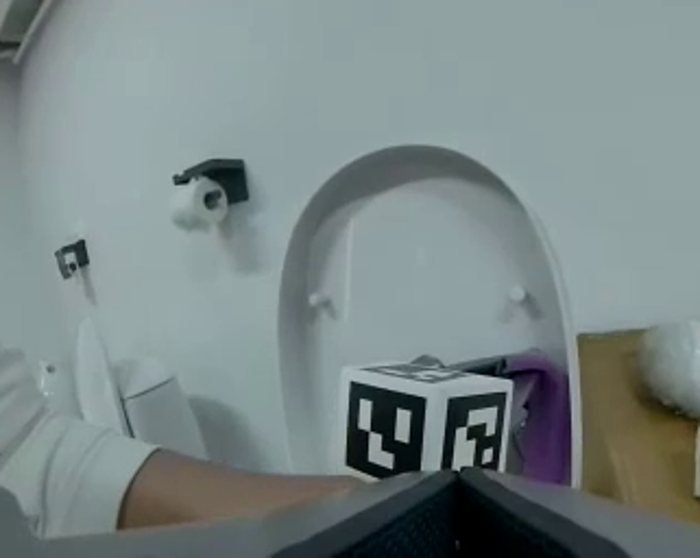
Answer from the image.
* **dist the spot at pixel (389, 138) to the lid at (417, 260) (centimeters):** 36
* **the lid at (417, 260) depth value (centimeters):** 35
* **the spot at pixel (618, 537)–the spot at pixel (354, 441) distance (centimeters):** 14
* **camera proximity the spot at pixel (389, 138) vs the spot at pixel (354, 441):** spot at pixel (354, 441)
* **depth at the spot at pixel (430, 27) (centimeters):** 53
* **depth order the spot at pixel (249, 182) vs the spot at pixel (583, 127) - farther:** spot at pixel (249, 182)
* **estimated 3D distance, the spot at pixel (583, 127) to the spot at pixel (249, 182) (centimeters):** 72
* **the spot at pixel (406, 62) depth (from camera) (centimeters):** 57
